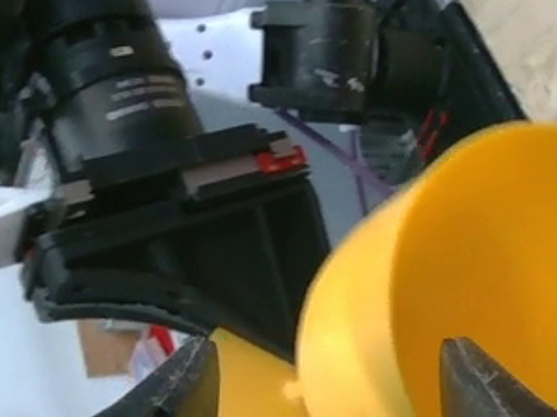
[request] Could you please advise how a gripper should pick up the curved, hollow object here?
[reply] Please grip it gently by its rim, with one finger on the inside and one on the outside.
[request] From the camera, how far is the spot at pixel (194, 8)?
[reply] 89.9 cm
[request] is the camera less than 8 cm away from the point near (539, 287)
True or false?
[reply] false
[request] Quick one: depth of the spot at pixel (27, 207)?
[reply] 27.1 cm
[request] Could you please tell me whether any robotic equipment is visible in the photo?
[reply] Yes, there is.
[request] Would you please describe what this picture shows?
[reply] A blurry close-up shows a curved yellow object near dark gripper fingertips, with a black robotic arm and a cluttered pale surface behind it.
